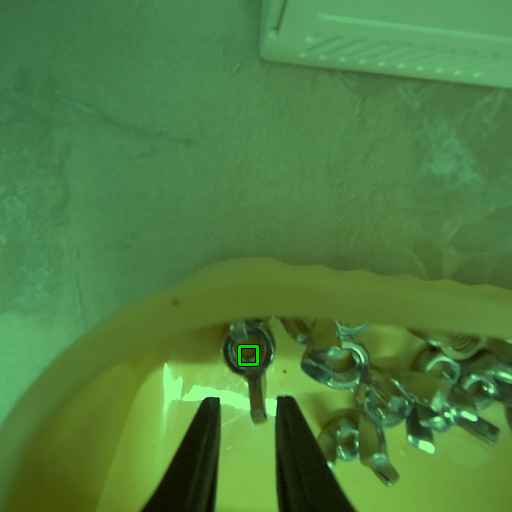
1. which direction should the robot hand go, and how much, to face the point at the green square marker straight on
0.0 inches to the left, 0.3 inches up.
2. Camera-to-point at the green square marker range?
4.2 inches.
